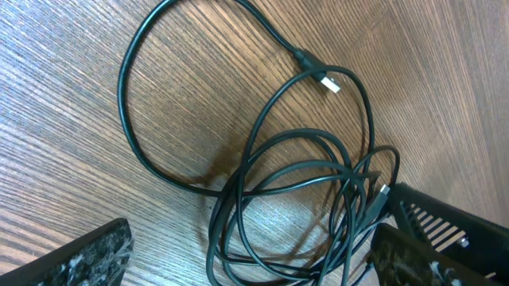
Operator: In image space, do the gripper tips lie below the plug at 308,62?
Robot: yes
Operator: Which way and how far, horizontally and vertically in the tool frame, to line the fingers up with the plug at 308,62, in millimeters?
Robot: right 31mm, up 49mm
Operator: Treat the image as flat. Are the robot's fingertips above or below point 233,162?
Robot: below
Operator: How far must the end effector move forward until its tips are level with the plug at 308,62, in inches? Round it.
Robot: around 3in
